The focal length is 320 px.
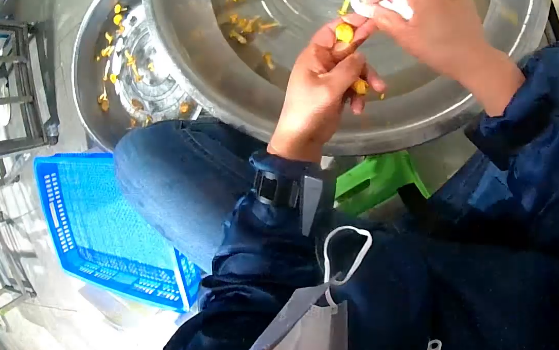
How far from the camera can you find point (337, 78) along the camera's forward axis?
0.292 metres

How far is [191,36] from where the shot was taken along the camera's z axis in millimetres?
566

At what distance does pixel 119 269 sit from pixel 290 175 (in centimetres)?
83.2

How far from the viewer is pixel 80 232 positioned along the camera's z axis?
938 mm

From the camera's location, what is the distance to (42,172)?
843 millimetres

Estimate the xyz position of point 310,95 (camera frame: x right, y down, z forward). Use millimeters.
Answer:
(30, -77, 302)

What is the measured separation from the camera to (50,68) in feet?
3.460

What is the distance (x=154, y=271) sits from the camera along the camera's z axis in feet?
2.887

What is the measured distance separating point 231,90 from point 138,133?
239mm

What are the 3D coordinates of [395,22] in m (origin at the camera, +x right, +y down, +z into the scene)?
(0.107, -0.143, 0.259)

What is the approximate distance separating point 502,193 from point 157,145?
1.506 ft

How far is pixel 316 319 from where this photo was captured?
7.46 inches

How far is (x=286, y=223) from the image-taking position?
13.32 inches

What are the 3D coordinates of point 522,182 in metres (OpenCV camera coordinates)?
(0.248, 0.017, 0.258)

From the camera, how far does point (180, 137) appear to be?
0.407m
